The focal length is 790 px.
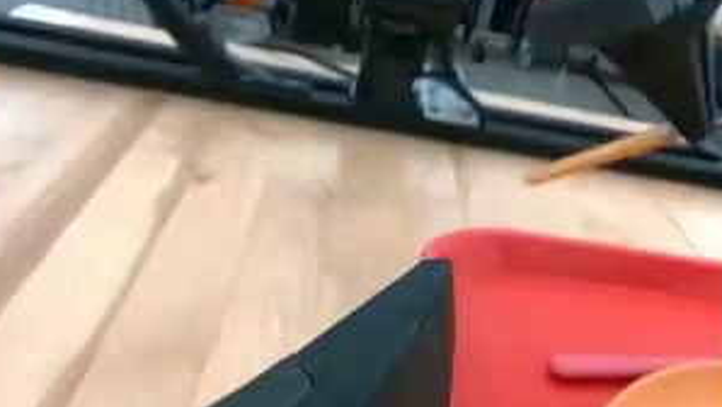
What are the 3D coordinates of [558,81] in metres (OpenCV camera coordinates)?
(0.975, -0.603, 3.740)

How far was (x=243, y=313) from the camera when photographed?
16.10 inches

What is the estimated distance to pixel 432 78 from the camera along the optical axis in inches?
27.70

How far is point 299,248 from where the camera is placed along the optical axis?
0.48 meters

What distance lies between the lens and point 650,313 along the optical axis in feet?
1.53

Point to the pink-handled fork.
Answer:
(631, 362)

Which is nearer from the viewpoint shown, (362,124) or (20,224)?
(20,224)

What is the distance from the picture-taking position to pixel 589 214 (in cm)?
58.9

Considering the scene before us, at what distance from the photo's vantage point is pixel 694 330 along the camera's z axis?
0.45 metres

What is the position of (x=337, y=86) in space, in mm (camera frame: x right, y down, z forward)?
(-17, -103, 692)

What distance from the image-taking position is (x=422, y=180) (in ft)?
1.95

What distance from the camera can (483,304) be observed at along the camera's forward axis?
448 millimetres

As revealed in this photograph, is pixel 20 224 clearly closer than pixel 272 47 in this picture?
Yes

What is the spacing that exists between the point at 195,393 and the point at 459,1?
16.10 inches

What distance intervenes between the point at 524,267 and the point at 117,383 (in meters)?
0.24

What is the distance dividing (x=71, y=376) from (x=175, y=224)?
142mm

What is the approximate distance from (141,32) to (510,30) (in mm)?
3368

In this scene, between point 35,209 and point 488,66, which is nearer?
point 35,209
